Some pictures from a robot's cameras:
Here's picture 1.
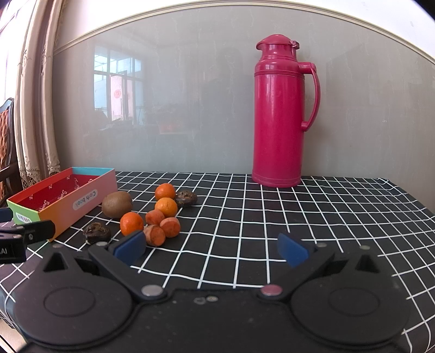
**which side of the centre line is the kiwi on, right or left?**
Left

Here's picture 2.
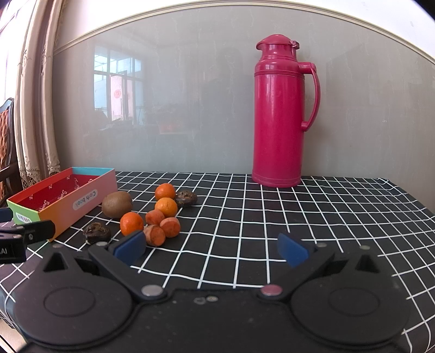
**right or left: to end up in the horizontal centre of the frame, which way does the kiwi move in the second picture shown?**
Right

